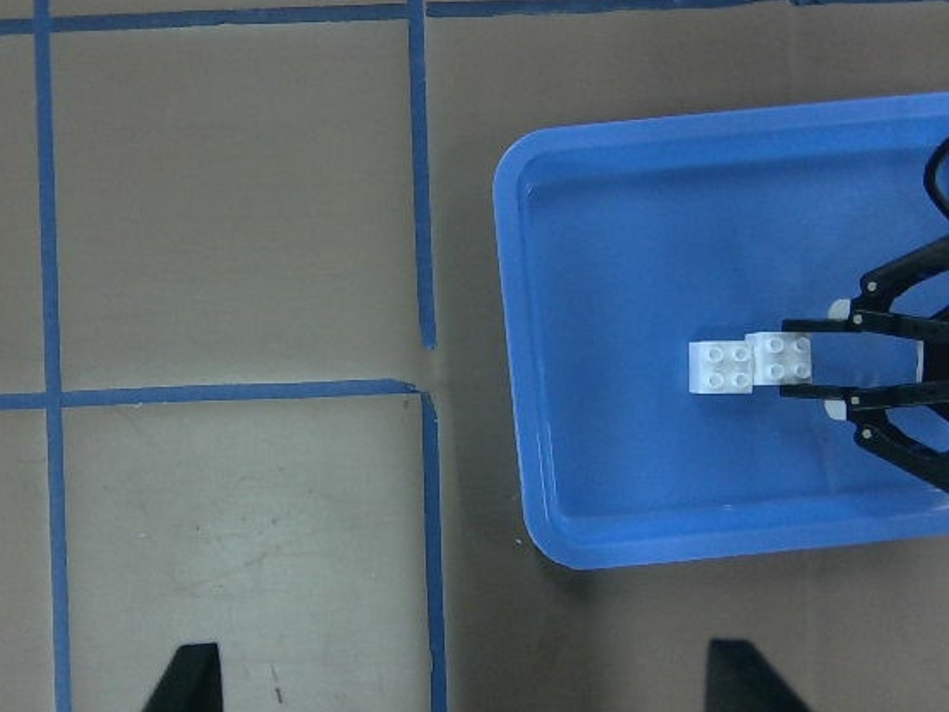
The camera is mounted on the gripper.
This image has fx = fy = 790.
(1) For this image, determine the depth of the blue tray at <654, 235>.
Solution: 19.9 inches
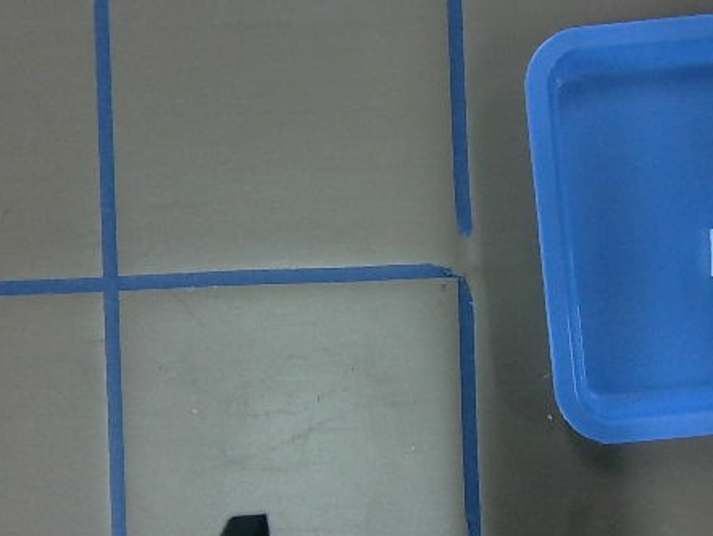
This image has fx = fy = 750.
(2) For this image, determine the depth of the blue tray at <678, 128>.
Solution: 19.9 inches
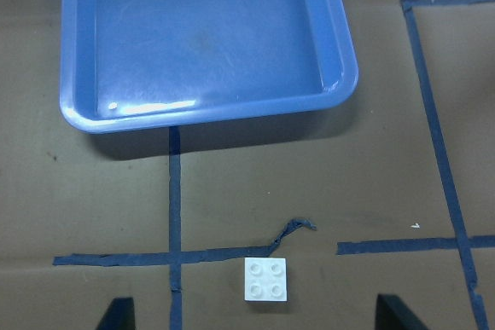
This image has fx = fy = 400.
(3) For this image, determine the depth of the white block at <264, 273>.
Solution: 12.0 inches
